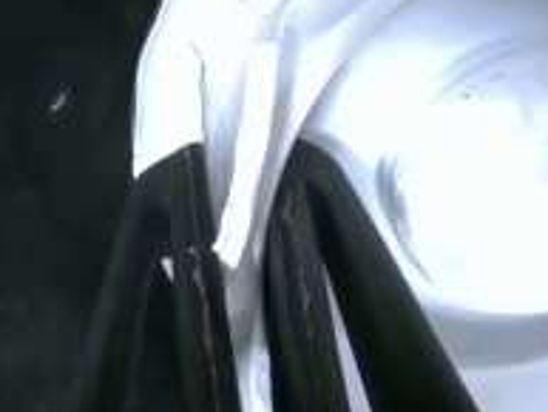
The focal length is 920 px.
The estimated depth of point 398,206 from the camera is 130 mm.
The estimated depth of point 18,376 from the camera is 135 mm.
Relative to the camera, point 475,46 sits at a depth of 120 mm.
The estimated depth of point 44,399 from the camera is 137 mm.
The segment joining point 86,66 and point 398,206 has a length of 47 mm.
